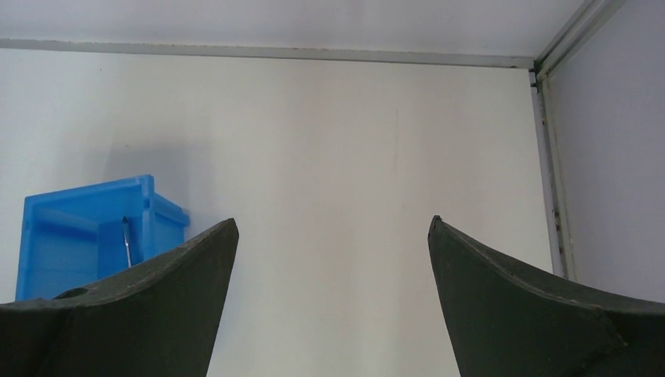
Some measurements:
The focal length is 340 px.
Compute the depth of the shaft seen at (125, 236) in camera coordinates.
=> 48.9 centimetres from the camera.
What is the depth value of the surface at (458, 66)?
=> Its depth is about 56.8 centimetres.
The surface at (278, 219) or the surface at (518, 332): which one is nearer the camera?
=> It looks like the surface at (518, 332) is nearer.
